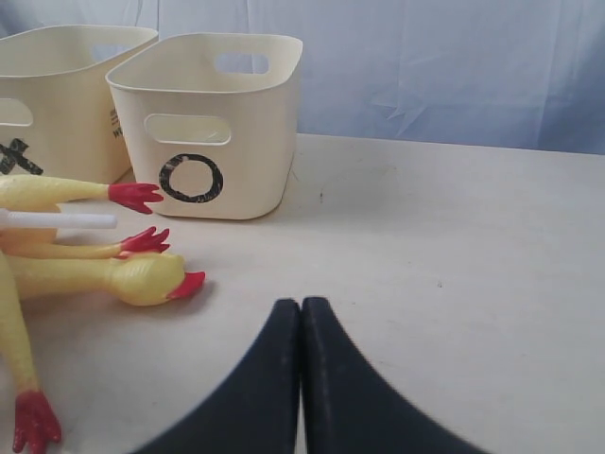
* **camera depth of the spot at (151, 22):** 798 mm
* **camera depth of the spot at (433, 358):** 340 mm
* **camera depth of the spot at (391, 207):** 517 mm
